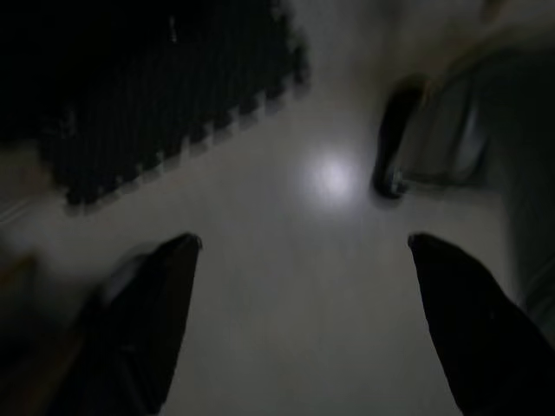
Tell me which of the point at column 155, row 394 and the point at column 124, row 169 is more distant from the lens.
The point at column 124, row 169 is more distant.
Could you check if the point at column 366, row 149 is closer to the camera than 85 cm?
Yep.
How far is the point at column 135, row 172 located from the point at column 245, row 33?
About 31.1 cm.
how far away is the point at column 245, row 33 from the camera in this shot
That's 57.4 cm.
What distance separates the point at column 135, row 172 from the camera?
Looks like 64.8 cm.
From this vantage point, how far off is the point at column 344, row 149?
Approximately 57.7 cm.
